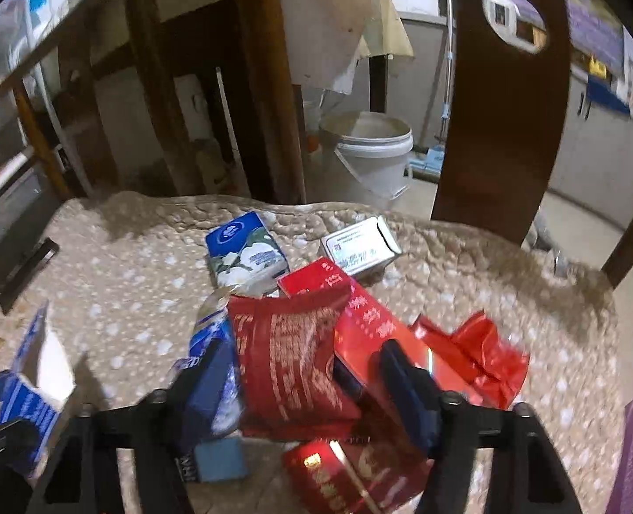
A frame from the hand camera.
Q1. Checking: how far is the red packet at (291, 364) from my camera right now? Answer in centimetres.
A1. roughly 11.9 centimetres

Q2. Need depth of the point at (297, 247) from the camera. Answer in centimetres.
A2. roughly 23.6 centimetres

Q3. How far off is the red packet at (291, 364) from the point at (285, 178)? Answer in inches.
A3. roughly 6.3 inches

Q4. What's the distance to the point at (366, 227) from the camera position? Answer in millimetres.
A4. roughly 192 millimetres

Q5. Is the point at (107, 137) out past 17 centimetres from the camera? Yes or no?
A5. yes

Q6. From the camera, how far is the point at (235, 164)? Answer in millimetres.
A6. roughly 1219 millimetres

